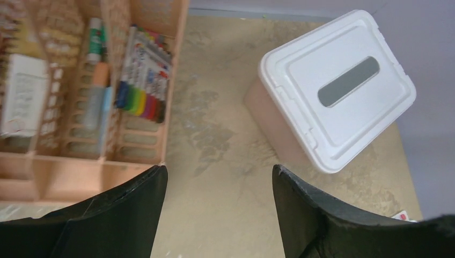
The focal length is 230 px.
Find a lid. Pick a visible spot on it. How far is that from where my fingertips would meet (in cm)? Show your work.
Where the fingertips would meet: at (218, 170), depth ≈ 14.8 cm
Lid: at (338, 85), depth ≈ 38.2 cm
Forward = object depth - fingertip depth = 38.2 - 14.8 = 23.4 cm
Right of the fingertips ≈ 18.7 cm
Down from the fingertips ≈ -10.1 cm
Straight-line distance = √(forward² + right² + down²) = √(23.4² + 18.7² + (-10.1)²) = 31.6 cm
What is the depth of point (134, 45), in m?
0.355
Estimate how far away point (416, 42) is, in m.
0.588
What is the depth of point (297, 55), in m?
0.363
